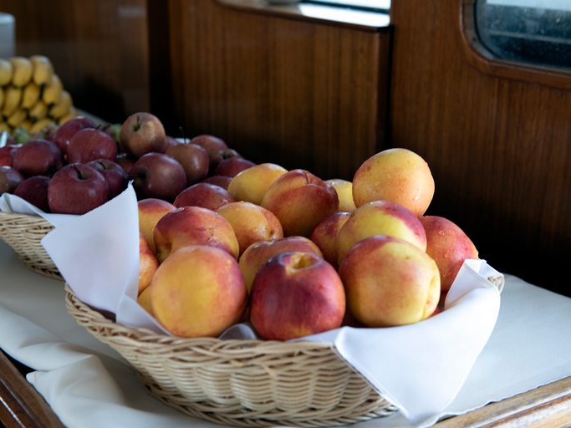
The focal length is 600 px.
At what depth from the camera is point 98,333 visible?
1.86 feet

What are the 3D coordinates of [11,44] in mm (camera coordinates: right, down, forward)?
(-953, -589, 2065)

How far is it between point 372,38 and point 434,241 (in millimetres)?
564

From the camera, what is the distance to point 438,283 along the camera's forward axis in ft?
1.83

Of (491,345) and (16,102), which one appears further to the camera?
(16,102)

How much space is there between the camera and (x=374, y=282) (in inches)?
21.1

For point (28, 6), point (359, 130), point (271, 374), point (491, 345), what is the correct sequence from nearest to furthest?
point (271, 374) → point (491, 345) → point (359, 130) → point (28, 6)

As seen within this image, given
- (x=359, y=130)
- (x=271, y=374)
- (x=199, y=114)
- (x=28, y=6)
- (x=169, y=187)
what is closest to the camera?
(x=271, y=374)

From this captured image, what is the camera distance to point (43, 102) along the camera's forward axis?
6.39ft

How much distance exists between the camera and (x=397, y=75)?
43.5 inches

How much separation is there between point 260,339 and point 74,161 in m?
0.63

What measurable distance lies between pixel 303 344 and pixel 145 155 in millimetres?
573

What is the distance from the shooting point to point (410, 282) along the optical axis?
0.53 metres

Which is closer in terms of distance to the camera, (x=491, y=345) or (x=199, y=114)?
(x=491, y=345)

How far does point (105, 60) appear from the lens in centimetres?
192

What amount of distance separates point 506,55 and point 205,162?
0.52 meters

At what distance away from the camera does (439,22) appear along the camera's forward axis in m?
1.00

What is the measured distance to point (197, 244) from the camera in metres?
0.62

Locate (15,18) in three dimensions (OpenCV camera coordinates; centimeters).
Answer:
(-114, -82, 250)

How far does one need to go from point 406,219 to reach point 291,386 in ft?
0.69

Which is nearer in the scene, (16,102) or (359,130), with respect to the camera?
(359,130)

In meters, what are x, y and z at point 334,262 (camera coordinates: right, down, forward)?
(0.06, 0.05, 0.67)

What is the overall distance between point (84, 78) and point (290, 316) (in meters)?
1.86
